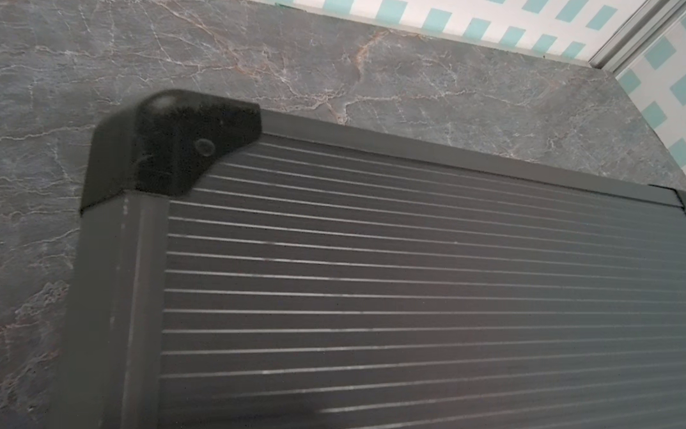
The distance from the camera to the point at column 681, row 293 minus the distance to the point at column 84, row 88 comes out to -0.043 m.
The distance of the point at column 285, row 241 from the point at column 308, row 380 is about 0.039 m.
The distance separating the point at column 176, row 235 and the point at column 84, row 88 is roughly 0.180 m.
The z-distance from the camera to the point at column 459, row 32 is 0.503 m.
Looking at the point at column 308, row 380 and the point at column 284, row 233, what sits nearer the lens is the point at column 308, row 380.
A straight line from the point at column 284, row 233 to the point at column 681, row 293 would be 0.193 m long.
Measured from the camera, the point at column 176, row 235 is 0.115 m away.
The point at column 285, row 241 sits 0.129 m from the camera.
